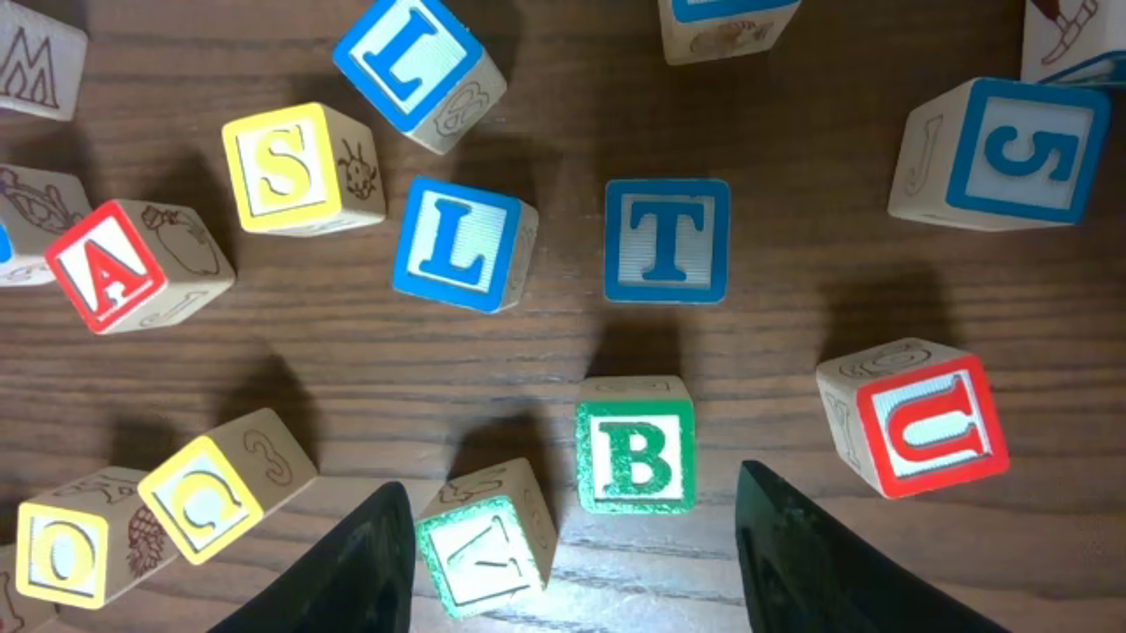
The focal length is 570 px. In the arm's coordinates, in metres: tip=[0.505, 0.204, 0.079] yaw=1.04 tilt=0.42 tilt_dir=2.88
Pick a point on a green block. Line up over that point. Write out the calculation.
Green block: at (636, 419)
Spot straight below the gripper: (581, 443)
Gap right in the image ≈ 0.013 m
Gap up in the image ≈ 0.007 m
Image right, in the arm's axes = (cos(yaw), sin(yaw)) = (cos(1.04), sin(1.04)) = (0.506, 0.862)
Image up, in the arm's axes = (-sin(yaw), cos(yaw)) = (-0.862, 0.506)
Move = gap right * image right + gap up * image up = 0.013 * (0.506, 0.862) + 0.007 * (-0.862, 0.506) = (0.001, 0.015) m
New position = tip + move = (0.505, 0.204) + (0.001, 0.015) = (0.506, 0.219) m
Length of the move = sqrt(0.001^2 + 0.015^2) = 0.015 m
Lined up already (within 0.02 m)? 0.015 < 0.02, so yes
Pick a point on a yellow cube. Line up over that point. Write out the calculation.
Yellow cube: at (303, 166)
Spot straight below the gripper: (581, 443)
Gap right in the image ≈ -0.074 m
Gap up in the image ≈ 0.073 m
Image right, in the arm's axes = (cos(yaw), sin(yaw)) = (cos(1.04), sin(1.04)) = (0.506, 0.862)
Image up, in the arm's axes = (-sin(yaw), cos(yaw)) = (-0.862, 0.506)
Move = gap right * image right + gap up * image up = -0.074 * (0.506, 0.862) + 0.073 * (-0.862, 0.506) = (-0.100, -0.027) m
New position = tip + move = (0.505, 0.204) + (-0.100, -0.027) = (0.405, 0.177) m
Length of the move = sqrt((-0.100)^2 + (-0.027)^2) = 0.104 m
Lined up already (within 0.02 m)? 0.104 >= 0.02, so no
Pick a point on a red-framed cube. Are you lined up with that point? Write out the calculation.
Red-framed cube: at (905, 389)
Spot straight below the gripper: (581, 443)
Gap right in the image ≈ 0.078 m
Gap up in the image ≈ 0.016 m
Image right, in the arm's axes = (cos(yaw), sin(yaw)) = (cos(1.04), sin(1.04)) = (0.506, 0.862)
Image up, in the arm's axes = (-sin(yaw), cos(yaw)) = (-0.862, 0.506)
Move = gap right * image right + gap up * image up = 0.078 * (0.506, 0.862) + 0.016 * (-0.862, 0.506) = (0.026, 0.075) m
New position = tip + move = (0.505, 0.204) + (0.026, 0.075) = (0.531, 0.279) m
Length of the move = sqrt(0.026^2 + 0.075^2) = 0.079 m
Lined up (within 0.02 m)? 0.079 >= 0.02, so no
